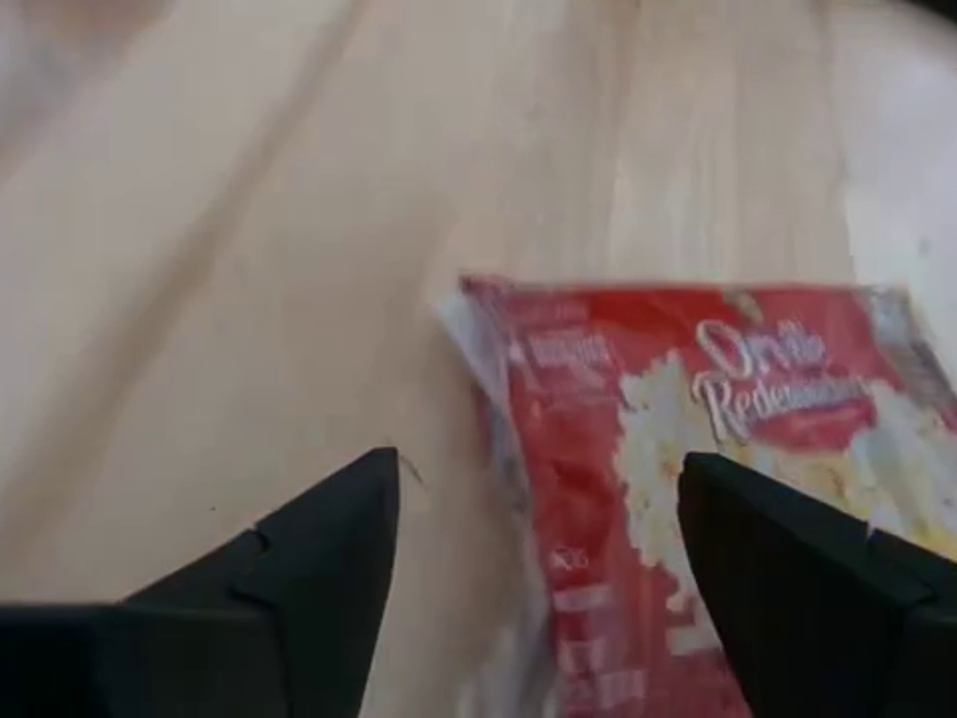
the popcorn bag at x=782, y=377 horizontal side vs hand	right
the popcorn bag distance along gripper axis	5.9 cm
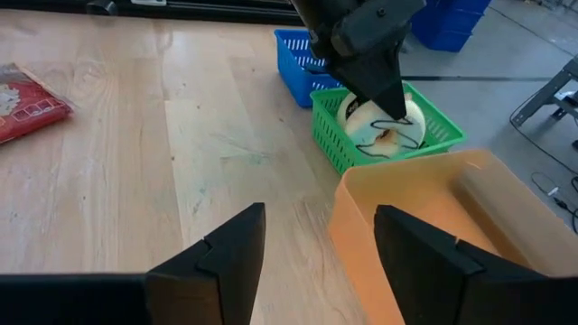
the red popcorn packet horizontal side vs hand	left
the red popcorn packet distance along gripper axis	17.6 cm
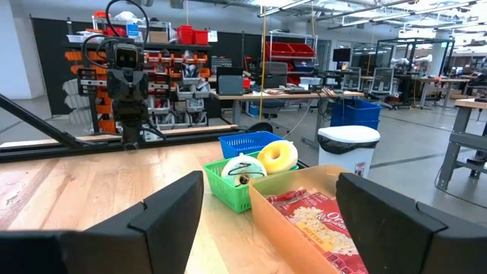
the red popcorn packet at x=313, y=214 horizontal side vs hand	right
the yellow donut distance along gripper axis	34.6 cm
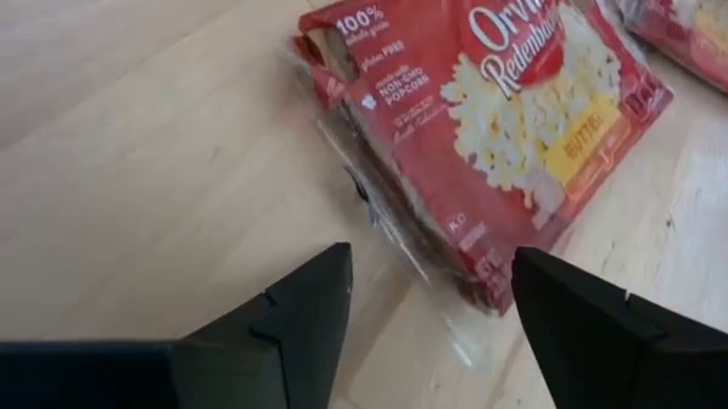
the red food packet at x=507, y=99 horizontal side vs hand	right
the red food packet at x=507, y=99 distance along gripper axis	4.0 cm
